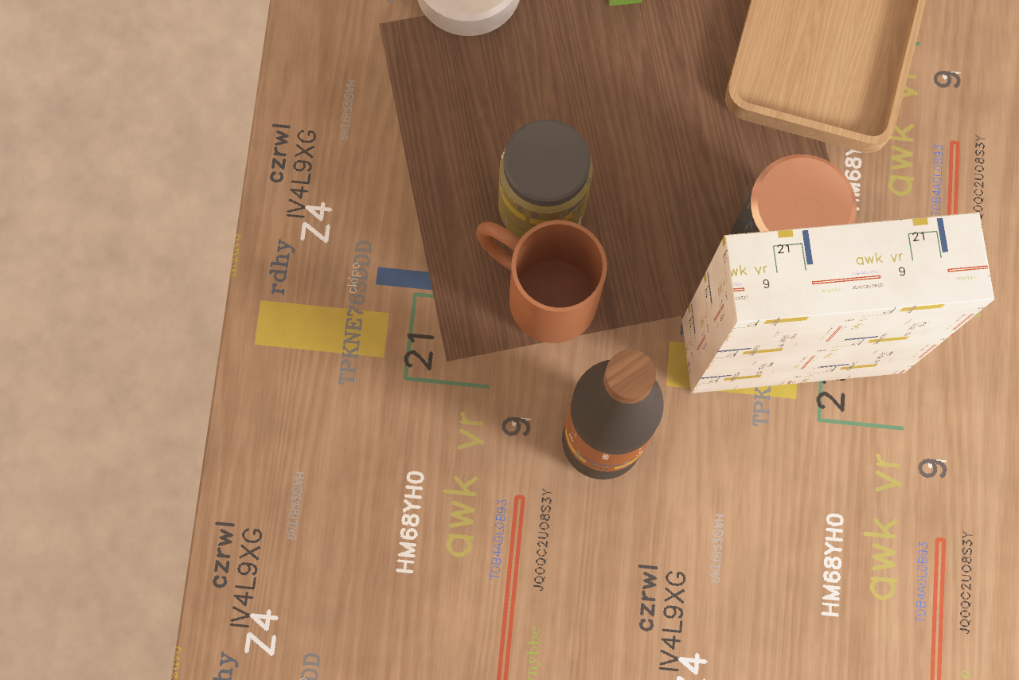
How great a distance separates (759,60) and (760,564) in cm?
39.3

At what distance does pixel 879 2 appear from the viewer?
4.115ft

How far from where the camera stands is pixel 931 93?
4.072ft

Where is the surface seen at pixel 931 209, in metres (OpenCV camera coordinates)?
(0.324, -0.101, 1.219)

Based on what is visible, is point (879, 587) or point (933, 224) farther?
point (879, 587)

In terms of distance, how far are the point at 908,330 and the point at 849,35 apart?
31.2 cm

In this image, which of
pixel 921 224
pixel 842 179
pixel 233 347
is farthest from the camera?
pixel 233 347

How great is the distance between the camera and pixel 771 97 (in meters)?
1.234

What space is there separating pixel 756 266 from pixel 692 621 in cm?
29.9

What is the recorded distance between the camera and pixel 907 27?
1250mm

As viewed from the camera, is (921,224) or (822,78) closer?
(921,224)

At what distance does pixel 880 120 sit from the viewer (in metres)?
1.231

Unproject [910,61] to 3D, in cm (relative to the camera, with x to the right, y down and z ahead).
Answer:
(30.9, -21.5, 122.5)

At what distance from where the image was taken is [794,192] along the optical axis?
3.622 feet

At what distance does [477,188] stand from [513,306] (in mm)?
110

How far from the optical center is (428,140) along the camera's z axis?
1.225 m

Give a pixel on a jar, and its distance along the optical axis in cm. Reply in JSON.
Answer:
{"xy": [544, 176], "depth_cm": 110.8}

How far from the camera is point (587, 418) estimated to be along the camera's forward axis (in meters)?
1.022

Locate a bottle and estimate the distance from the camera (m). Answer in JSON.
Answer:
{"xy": [612, 415], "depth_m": 0.999}
